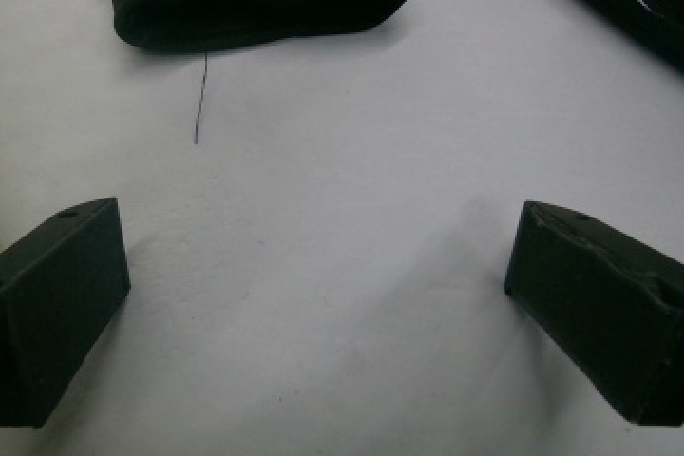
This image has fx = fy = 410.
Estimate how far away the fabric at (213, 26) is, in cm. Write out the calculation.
Physical size: about 8.0 cm
Edge pixels: (116, 26), (371, 26)
Size in the image = 371 - 116 = 255 px
Distance from the camera = focal length * physical size / size in the image = 410 * 8.0 / 255 = 12.9 cm
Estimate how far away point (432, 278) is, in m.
0.100
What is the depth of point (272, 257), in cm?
10.1
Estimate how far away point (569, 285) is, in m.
0.071
